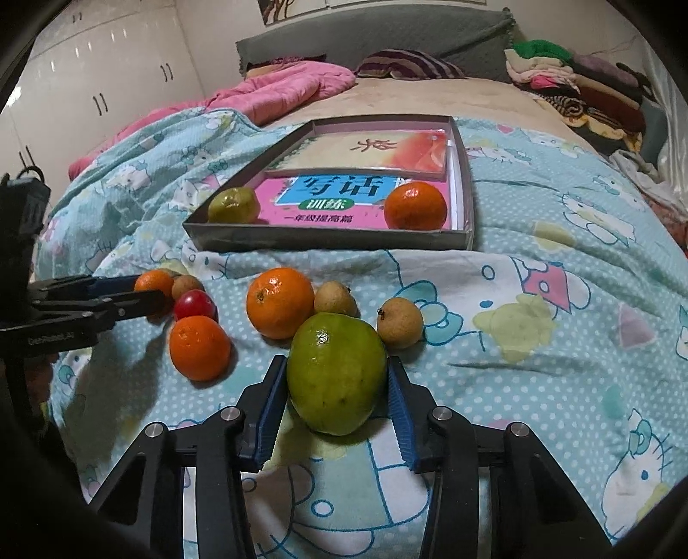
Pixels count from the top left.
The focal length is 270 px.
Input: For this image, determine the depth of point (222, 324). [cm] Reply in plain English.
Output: From where the picture was taken, point (222, 324) is about 16.0 cm away.
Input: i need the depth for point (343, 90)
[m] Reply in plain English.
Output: Point (343, 90) appears at a camera distance of 0.857 m.
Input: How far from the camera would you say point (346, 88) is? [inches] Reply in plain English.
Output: Along the camera's viewing axis, point (346, 88) is 34.8 in out.
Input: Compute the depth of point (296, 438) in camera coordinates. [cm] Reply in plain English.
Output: The camera sees point (296, 438) at a depth of 10.7 cm.
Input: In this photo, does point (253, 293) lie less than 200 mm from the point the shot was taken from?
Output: yep
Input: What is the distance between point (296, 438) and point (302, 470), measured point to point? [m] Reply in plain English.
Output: The distance from point (296, 438) to point (302, 470) is 0.016 m.
